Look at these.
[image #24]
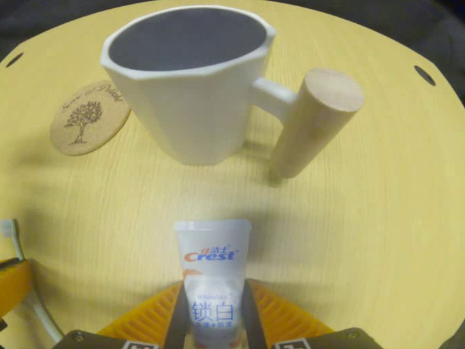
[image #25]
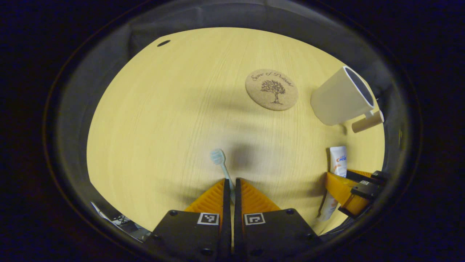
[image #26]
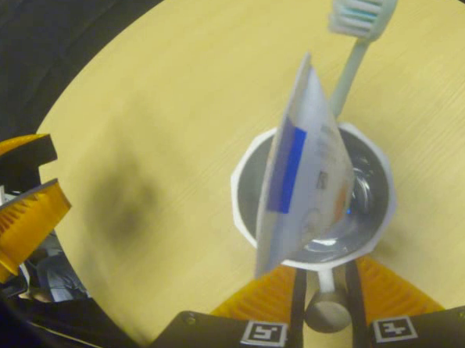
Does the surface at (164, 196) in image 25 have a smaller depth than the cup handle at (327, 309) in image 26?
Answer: No.
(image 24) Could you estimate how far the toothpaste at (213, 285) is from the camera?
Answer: Roughly 107 mm.
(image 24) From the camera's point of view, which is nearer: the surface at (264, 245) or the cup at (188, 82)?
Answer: The cup at (188, 82).
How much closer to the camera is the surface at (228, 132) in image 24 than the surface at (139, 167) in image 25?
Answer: 36 mm.
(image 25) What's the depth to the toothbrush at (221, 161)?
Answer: Roughly 150 mm.
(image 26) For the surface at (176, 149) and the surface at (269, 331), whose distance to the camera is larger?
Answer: The surface at (176, 149).
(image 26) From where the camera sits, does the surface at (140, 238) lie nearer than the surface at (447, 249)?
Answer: No.
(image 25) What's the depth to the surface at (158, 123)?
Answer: Roughly 162 mm.
